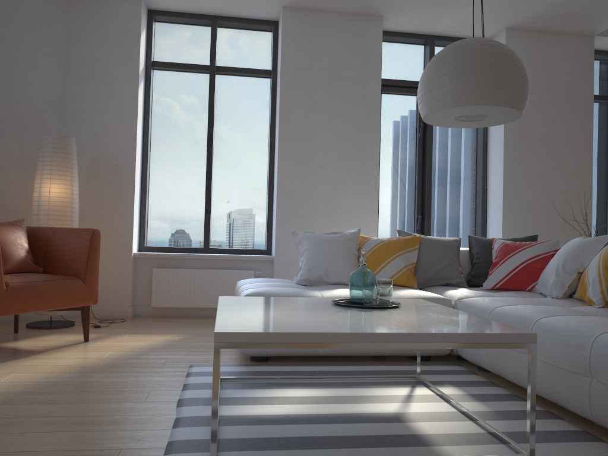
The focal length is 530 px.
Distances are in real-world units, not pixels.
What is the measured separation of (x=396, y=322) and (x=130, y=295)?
3.42 m

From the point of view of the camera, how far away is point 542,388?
7.82 feet

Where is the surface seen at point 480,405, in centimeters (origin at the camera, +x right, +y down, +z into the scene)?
(81, 81, 240)

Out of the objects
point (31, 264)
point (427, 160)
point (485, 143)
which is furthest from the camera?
point (427, 160)

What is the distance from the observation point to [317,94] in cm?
508

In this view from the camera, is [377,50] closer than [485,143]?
No

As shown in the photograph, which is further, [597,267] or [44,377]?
[597,267]

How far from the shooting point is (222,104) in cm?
541

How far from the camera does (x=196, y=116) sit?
5.37 m

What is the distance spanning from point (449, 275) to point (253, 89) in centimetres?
285

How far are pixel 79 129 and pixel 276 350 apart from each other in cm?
295

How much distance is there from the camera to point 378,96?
5.17 meters

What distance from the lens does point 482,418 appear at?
2.23 metres

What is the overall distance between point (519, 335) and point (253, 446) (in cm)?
100

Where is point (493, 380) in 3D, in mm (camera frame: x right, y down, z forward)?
(1055, 847, 2929)

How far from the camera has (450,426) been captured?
83.2 inches

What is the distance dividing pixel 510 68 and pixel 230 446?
2225 millimetres

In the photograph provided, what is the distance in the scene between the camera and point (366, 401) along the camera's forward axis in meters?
2.42

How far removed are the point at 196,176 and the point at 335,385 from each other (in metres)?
3.24

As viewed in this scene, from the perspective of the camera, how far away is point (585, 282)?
302 cm

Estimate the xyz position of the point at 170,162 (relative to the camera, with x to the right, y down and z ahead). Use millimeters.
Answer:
(-1353, -663, 5322)

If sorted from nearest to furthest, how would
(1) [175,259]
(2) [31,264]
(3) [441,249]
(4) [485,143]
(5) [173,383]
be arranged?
1. (5) [173,383]
2. (2) [31,264]
3. (3) [441,249]
4. (4) [485,143]
5. (1) [175,259]

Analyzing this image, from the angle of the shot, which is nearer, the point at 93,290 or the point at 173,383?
the point at 173,383
